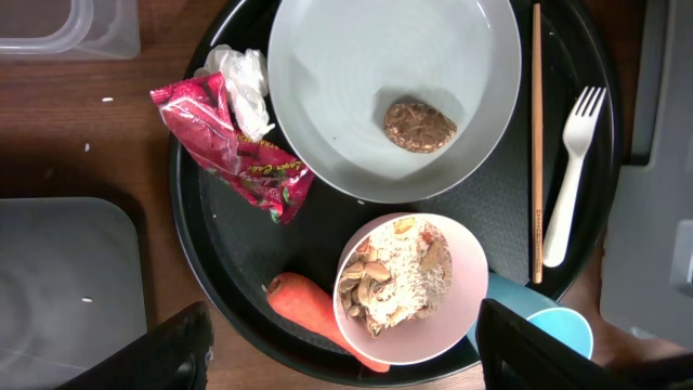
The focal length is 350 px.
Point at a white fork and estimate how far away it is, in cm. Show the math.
Location: (580, 124)
Edges: (546, 266), (590, 88)
Size in the image = √((590 - 546)² + (266 - 88)²) = 183 px
Real size ≈ 16.0 cm
Distance = focal length × real size / size in the image = 350 × 16.0 / 183 = 30.6 cm
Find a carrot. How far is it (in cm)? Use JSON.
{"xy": [299, 301], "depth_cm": 25.5}
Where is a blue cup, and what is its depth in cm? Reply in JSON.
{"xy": [554, 319], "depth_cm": 27.0}
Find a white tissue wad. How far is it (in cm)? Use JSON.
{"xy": [242, 66], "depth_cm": 21.9}
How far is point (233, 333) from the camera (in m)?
0.29
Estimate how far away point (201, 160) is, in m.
0.21
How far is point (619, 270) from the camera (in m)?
0.31
